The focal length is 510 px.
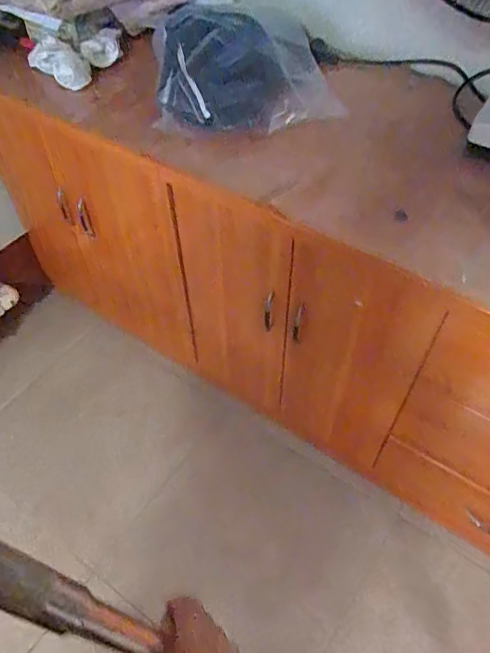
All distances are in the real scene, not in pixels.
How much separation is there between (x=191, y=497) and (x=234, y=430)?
20.3 centimetres

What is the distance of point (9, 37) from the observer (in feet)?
3.861

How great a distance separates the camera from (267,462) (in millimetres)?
1240

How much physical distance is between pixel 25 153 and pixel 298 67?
0.699m

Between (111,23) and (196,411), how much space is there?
0.914m

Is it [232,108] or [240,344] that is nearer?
[232,108]

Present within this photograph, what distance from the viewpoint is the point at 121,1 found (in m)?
1.090

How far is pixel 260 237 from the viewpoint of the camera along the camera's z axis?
0.926 m

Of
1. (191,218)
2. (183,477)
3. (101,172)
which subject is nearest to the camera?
(191,218)

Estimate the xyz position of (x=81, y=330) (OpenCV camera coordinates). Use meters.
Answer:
(-0.472, 0.011, 1.479)

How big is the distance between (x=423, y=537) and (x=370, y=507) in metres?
0.124

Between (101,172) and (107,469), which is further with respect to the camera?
(107,469)

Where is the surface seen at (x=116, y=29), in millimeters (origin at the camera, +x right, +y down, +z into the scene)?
(-276, -636, 1105)

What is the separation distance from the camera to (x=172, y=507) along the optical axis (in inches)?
51.29

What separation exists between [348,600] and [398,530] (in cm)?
19.4

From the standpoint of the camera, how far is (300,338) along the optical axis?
107.4 centimetres

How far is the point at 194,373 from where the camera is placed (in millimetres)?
1349

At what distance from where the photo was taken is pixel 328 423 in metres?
1.146

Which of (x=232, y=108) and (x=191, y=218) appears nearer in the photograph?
(x=232, y=108)

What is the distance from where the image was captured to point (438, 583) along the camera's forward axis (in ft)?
3.637

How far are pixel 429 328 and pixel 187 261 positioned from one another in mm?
589

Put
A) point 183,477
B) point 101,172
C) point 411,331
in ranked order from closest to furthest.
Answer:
point 411,331
point 101,172
point 183,477

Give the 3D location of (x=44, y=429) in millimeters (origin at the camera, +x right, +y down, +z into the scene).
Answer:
(-575, 295, 1459)
